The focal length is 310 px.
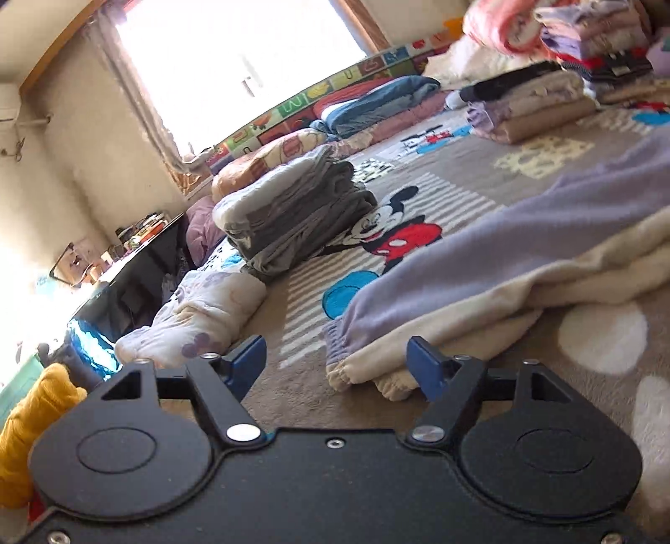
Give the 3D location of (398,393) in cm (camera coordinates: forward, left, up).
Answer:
(18.6, -3.9, -7.9)

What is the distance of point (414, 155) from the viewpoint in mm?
768

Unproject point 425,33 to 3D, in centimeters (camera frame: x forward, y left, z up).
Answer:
(152.1, -57.3, 152.0)

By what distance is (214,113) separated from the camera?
1603 mm

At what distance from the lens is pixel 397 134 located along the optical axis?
3.857 feet

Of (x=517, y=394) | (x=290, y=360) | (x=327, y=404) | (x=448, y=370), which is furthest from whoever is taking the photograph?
(x=290, y=360)

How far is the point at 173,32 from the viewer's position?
130.3 centimetres

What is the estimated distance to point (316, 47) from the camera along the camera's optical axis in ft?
4.968

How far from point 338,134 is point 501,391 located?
133.2 centimetres

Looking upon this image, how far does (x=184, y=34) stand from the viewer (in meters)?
1.326

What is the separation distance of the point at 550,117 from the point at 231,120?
1.694 metres

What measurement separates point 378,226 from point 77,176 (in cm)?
222.7

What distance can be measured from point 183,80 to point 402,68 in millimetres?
1309

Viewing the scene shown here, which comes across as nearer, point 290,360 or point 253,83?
point 290,360

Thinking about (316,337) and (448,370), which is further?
(316,337)

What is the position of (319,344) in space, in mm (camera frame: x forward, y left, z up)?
(268, 15, -65)

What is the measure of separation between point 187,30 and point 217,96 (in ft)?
1.723

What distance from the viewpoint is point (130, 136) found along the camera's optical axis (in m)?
1.530

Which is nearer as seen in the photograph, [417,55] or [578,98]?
[578,98]

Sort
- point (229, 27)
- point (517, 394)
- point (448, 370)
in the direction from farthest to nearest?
point (229, 27) → point (448, 370) → point (517, 394)

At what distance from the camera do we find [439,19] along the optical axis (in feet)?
4.843

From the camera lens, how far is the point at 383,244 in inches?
15.51

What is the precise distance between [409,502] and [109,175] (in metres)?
2.296
